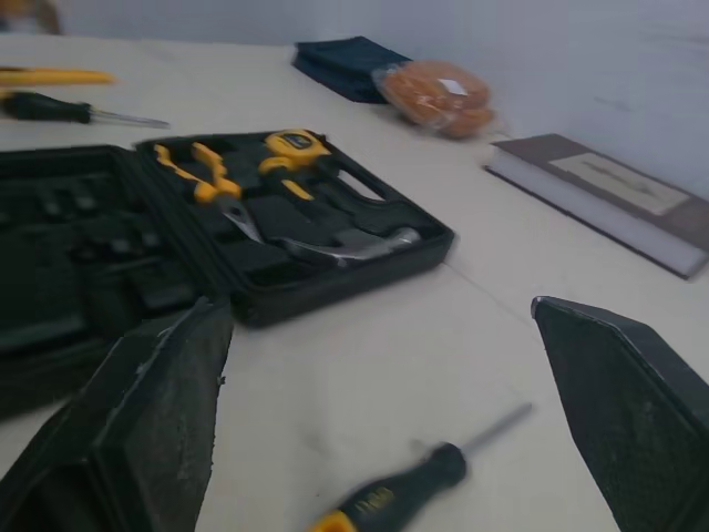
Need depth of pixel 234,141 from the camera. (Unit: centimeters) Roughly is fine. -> 44 cm
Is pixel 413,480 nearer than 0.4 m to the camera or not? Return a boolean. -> true
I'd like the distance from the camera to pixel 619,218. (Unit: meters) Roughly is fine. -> 0.47 m
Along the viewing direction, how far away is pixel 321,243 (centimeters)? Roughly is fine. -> 33 cm
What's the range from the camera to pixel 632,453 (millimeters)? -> 66 mm
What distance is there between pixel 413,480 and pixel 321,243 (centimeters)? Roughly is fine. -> 18 cm
